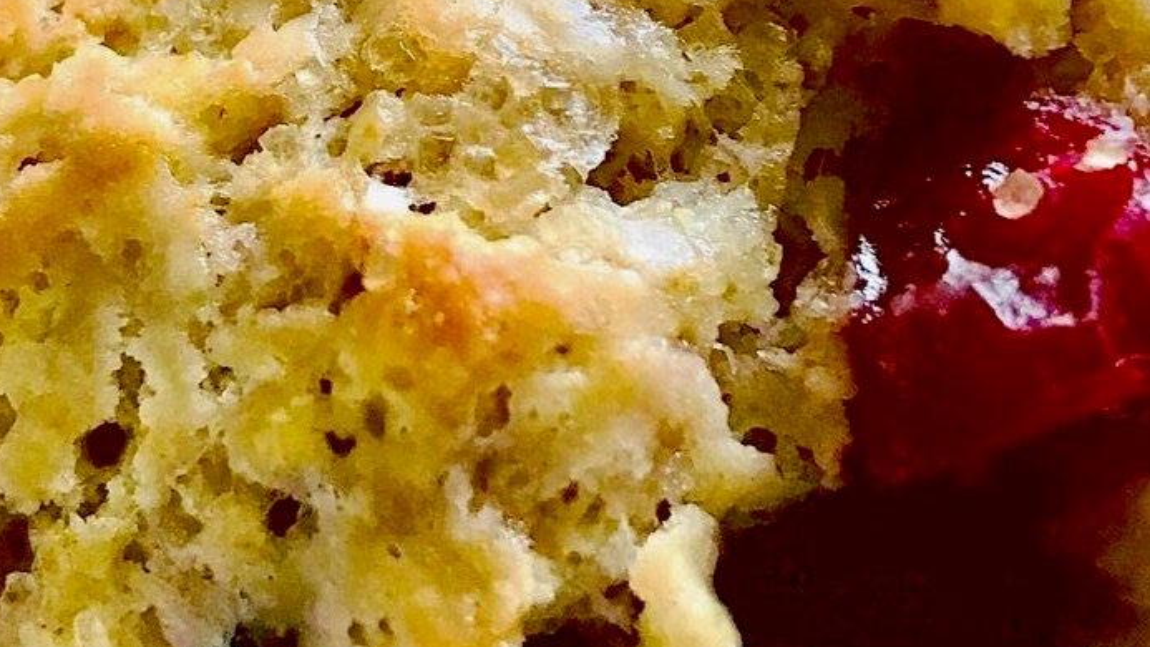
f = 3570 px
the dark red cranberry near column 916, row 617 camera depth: 0.116 m
